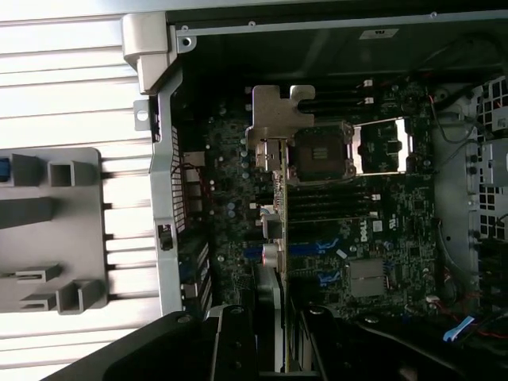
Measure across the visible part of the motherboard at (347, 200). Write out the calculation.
Real size ≈ 28.1 cm
Opposite edges: (209, 204), (433, 198)
Apparent size = √((433 - 209)² + (204 - 198)²) = 224 px
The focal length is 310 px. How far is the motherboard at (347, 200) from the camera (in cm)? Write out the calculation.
Distance = focal length × real size / apparent size = 310 × 28.1 / 224 = 38.9 cm
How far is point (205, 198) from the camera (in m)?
0.374
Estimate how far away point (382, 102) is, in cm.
38.3
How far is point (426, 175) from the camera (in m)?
0.389
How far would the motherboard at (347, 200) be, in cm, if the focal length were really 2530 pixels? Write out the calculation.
Distance = focal length × real size / apparent size = 2530 × 28.1 / 224 = 317.4 cm
